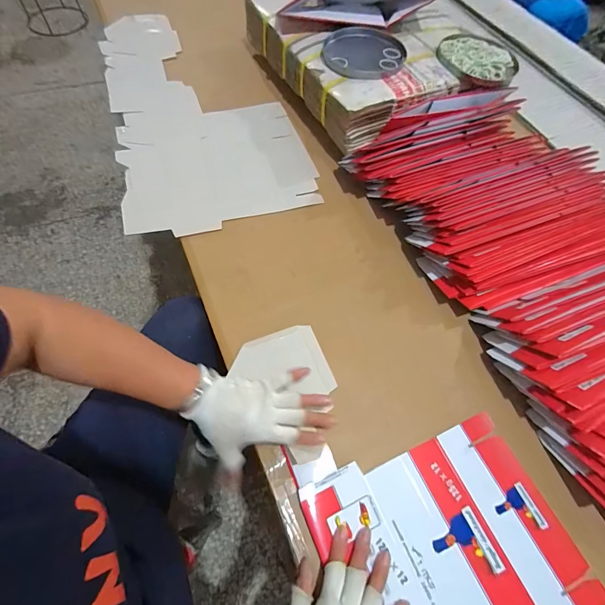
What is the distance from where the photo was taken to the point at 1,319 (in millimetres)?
276

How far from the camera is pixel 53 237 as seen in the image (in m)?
1.482

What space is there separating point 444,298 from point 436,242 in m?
0.099

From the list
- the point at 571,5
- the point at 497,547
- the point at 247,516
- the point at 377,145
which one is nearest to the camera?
the point at 497,547

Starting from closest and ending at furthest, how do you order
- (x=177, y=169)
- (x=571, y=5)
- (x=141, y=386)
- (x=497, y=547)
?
(x=141, y=386), (x=497, y=547), (x=177, y=169), (x=571, y=5)

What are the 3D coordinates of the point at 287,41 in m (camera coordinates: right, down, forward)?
(-0.033, -0.577, 0.753)

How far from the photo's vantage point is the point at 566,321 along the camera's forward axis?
483 mm

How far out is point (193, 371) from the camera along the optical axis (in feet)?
1.285

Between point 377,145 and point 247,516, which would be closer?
point 377,145

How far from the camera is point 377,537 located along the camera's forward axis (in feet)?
1.346

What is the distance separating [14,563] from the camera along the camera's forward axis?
184 millimetres

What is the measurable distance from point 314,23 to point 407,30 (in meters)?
0.216

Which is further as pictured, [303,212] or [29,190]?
[29,190]

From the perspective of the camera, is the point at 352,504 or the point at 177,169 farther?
the point at 177,169

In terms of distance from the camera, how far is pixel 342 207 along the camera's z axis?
671mm

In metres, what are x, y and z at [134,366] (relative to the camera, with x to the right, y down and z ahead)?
(-0.176, 0.067, 0.357)

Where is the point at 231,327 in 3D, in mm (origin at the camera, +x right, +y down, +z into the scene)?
(-111, 39, 530)

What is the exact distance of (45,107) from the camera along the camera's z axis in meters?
1.959

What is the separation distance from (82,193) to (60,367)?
1585 mm

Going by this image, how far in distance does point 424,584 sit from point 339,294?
386 mm

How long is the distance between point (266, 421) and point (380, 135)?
0.549m

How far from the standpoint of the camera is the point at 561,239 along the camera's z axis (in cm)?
57.0

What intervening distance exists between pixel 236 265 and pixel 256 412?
0.265 meters
